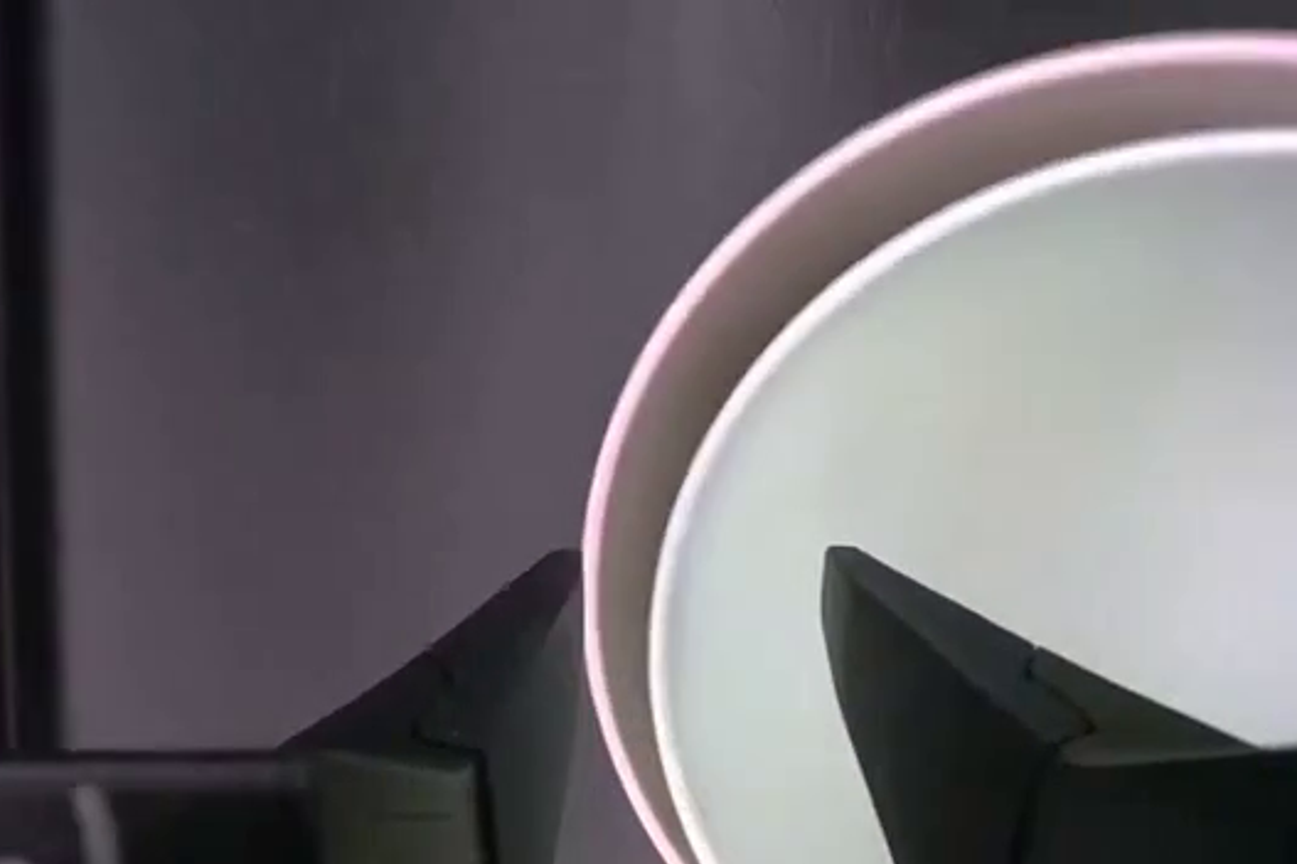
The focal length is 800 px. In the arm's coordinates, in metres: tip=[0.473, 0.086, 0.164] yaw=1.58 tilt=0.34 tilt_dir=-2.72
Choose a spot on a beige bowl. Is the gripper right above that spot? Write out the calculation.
Beige bowl: at (1138, 72)
Going straight down, the gripper lands at: (711, 574)
Offset right in the image ~ 0.053 m
Offset up in the image ~ 0.067 m
Image right, in the arm's axes = (cos(yaw), sin(yaw)) = (cos(1.58), sin(1.58)) = (-0.009, 1.000)
Image up, in the arm's axes = (-sin(yaw), cos(yaw)) = (-1.000, -0.009)
Move = offset right * image right + offset up * image up = 0.053 * (-0.009, 1.000) + 0.067 * (-1.000, -0.009) = (-0.067, 0.052) m
Goal = tip + move = (0.473, 0.086) + (-0.067, 0.052) = (0.406, 0.138) m
Distance to move = sqrt((-0.067)**2 + 0.052**2) = 0.085 m
Lined up (within 0.02 m)? 0.085 >= 0.02, so no
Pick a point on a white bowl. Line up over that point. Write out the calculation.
White bowl: at (1079, 409)
Going straight down, the gripper lands at: (711, 574)
Offset right in the image ~ 0.054 m
Offset up in the image ~ 0.025 m
Image right, in the arm's axes = (cos(yaw), sin(yaw)) = (cos(1.58), sin(1.58)) = (-0.009, 1.000)
Image up, in the arm's axes = (-sin(yaw), cos(yaw)) = (-1.000, -0.009)
Move = offset right * image right + offset up * image up = 0.054 * (-0.009, 1.000) + 0.025 * (-1.000, -0.009) = (-0.025, 0.054) m
Goal = tip + move = (0.473, 0.086) + (-0.025, 0.054) = (0.448, 0.140) m
Distance to move = sqrt((-0.025)**2 + 0.054**2) = 0.060 m
Lined up already (within 0.02 m)? 0.060 >= 0.02, so no
